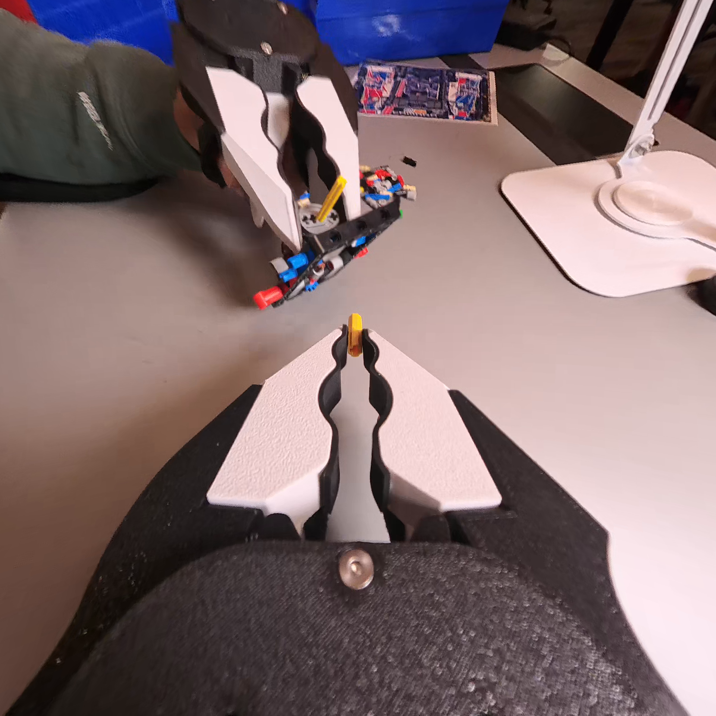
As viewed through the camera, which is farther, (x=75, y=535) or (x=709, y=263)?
(x=709, y=263)

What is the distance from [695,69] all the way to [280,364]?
273.5 cm

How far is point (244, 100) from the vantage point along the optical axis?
15.4 centimetres

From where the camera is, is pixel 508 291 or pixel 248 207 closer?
pixel 508 291

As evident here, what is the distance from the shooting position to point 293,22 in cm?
17.7

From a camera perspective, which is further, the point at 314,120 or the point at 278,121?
the point at 278,121

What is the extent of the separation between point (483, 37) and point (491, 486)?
683mm

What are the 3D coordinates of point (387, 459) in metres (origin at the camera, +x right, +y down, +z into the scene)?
(0.007, 0.025, 0.072)

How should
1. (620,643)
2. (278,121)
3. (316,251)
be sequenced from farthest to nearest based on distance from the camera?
(278,121)
(316,251)
(620,643)

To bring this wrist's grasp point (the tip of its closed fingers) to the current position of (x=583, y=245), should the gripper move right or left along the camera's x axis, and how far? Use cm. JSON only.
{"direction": "right", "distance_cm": 19.2}

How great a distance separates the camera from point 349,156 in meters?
0.165

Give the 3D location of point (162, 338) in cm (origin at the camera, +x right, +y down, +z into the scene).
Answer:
(-14.1, -1.4, 21.8)

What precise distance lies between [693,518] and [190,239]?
0.394 metres

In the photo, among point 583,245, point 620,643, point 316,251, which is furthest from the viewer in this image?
point 583,245

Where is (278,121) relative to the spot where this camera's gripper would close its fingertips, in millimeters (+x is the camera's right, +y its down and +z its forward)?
(-50, -134, 35)

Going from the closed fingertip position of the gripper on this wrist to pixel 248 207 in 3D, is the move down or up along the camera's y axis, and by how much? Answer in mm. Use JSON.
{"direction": "up", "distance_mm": 132}

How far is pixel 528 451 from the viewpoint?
0.572 feet

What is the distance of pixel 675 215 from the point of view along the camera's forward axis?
260 mm

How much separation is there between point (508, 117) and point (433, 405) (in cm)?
46.1

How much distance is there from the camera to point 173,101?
0.745 feet

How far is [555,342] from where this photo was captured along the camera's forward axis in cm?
21.1

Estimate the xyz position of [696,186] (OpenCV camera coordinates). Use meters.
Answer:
(0.328, -0.166, 0.291)

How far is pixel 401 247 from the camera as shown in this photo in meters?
0.262

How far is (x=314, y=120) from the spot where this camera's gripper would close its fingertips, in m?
0.120

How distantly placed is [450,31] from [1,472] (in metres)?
0.713

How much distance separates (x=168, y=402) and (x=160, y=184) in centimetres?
25.3

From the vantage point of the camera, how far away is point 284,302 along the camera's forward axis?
23.2cm
